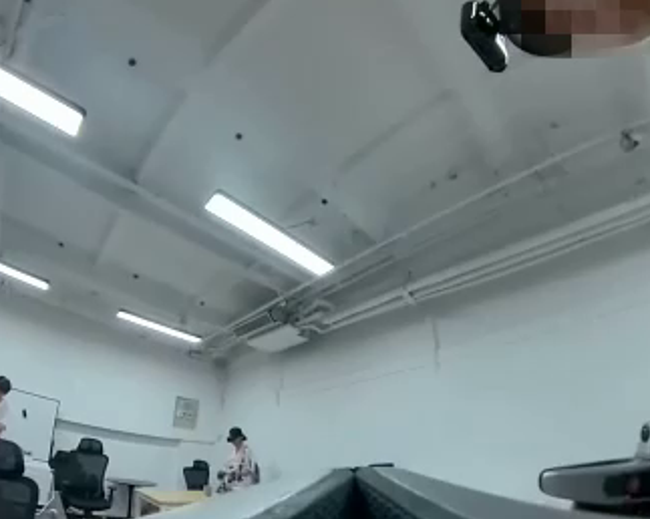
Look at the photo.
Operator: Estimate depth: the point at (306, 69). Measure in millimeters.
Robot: 2346 millimeters
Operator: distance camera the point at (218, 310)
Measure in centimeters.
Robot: 506.5 centimeters
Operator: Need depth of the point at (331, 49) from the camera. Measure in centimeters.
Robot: 221.8 centimeters
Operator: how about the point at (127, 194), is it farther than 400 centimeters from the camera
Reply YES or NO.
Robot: NO
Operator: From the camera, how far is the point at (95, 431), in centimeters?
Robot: 370.9 centimeters
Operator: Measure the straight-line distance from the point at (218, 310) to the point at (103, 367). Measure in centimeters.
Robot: 219.7 centimeters
